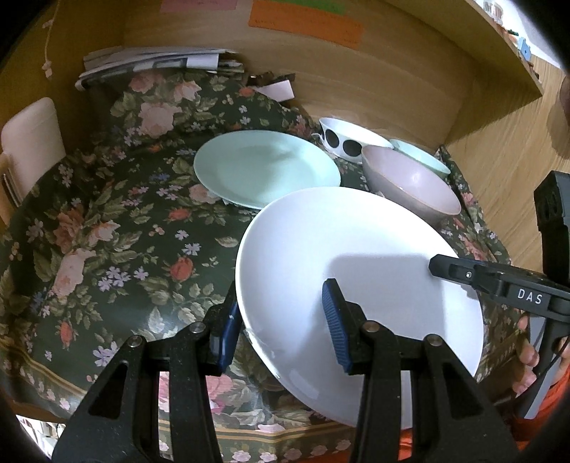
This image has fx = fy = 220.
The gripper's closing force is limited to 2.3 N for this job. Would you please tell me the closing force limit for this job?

2.3 N

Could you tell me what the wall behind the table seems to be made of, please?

Wood

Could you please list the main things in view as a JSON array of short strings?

["large white plate", "pale green plate", "pinkish bowl", "spotted bowl", "floral cloth", "black gripper fingers", "white paper roll"]

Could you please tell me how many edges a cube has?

A cube has twelve edges.

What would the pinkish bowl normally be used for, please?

Holding or serving food

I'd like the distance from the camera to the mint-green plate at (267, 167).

27.8 centimeters

